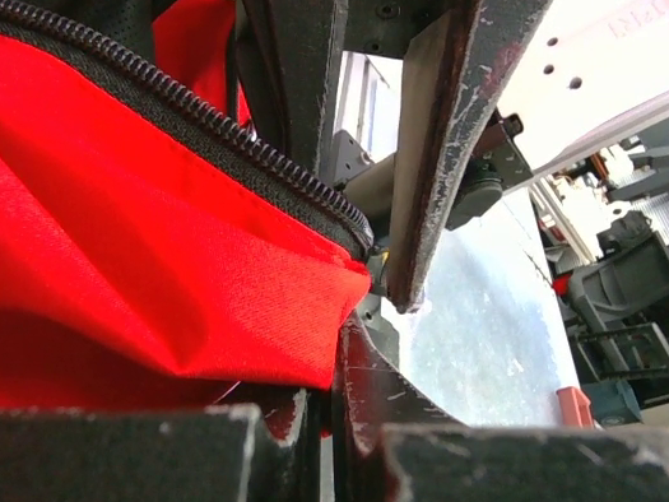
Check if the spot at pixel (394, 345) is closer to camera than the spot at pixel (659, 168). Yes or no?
yes

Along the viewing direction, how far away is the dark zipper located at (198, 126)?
10.1 centimeters

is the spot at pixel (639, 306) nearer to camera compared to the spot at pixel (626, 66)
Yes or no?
no

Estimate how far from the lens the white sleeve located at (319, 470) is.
not found

